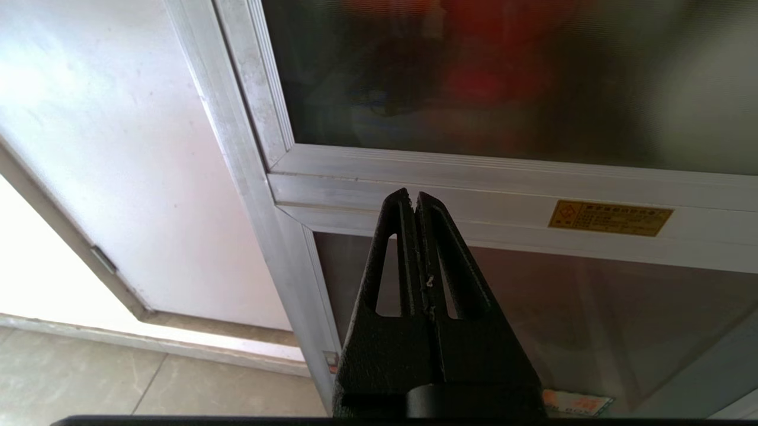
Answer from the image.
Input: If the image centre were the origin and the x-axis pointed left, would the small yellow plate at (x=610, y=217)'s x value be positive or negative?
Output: negative
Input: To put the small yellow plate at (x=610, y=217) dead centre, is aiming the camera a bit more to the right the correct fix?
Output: yes
